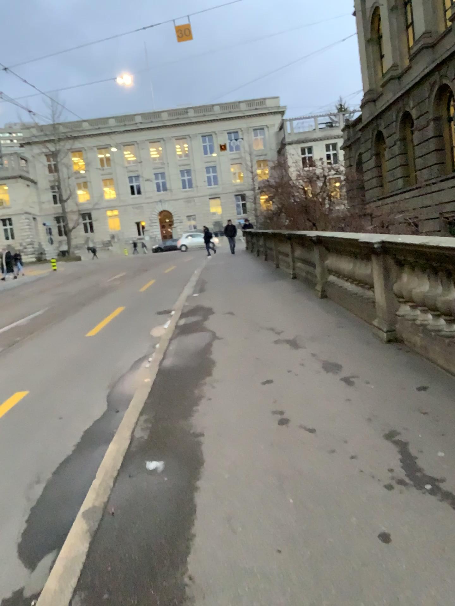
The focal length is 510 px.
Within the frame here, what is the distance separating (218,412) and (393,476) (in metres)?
1.59

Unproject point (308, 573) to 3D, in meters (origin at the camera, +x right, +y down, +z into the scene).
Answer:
(0.34, 1.14, 2.09)

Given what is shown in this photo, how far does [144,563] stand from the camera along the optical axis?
90.7 inches

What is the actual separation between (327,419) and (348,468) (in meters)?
0.70

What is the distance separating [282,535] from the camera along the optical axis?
2.35 m

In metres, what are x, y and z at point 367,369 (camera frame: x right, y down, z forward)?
(1.22, 0.63, 4.40)

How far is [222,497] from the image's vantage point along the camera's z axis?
2.74 metres

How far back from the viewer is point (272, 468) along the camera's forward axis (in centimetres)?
296

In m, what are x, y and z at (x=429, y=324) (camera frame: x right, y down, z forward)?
(1.77, 0.25, 4.44)

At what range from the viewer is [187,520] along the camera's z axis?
2.57 meters

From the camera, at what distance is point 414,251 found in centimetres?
465

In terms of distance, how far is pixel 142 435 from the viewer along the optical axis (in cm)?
373

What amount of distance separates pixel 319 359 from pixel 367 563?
284 centimetres

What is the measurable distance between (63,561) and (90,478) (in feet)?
3.07

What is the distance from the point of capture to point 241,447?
329cm

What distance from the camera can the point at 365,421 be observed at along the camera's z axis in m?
3.38
